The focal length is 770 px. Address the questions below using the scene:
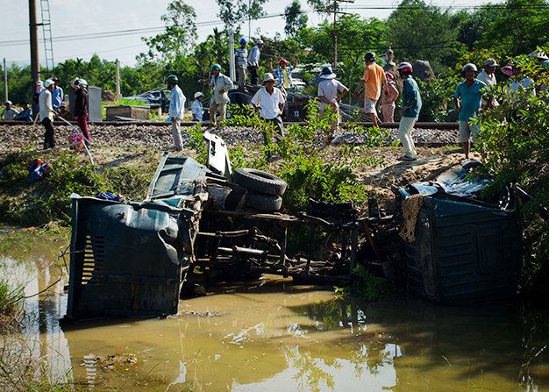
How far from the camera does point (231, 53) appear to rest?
87.1 feet

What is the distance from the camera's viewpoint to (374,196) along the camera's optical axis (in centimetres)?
1320

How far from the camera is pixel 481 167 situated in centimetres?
968

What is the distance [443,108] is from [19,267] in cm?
1700

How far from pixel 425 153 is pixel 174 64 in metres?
41.1

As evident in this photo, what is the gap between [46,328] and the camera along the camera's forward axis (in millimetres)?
8766

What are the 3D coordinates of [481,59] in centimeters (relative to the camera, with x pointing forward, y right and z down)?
(3394, 914, -603)

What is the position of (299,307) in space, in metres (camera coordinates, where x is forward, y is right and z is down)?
(10.01, 0.32, 1.45)

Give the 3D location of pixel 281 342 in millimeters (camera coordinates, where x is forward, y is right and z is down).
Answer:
(8445, 82, 1605)

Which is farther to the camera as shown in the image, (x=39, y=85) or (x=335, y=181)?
(x=39, y=85)

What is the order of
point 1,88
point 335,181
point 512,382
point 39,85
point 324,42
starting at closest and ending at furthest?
point 512,382 < point 335,181 < point 39,85 < point 324,42 < point 1,88

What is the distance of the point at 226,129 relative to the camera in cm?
1892

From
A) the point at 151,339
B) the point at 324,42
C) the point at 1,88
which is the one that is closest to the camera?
the point at 151,339

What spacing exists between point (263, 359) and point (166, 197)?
10.1 ft

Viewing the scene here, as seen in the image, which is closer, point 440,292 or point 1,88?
point 440,292

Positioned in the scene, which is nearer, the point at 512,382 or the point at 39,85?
the point at 512,382

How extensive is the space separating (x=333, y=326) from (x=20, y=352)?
353 cm

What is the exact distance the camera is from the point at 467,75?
12.7 meters

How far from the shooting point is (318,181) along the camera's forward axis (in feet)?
42.1

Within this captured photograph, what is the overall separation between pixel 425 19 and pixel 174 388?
4687 cm

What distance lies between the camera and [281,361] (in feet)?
25.5

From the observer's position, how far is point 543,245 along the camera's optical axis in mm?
9422

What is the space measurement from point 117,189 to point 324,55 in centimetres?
3436
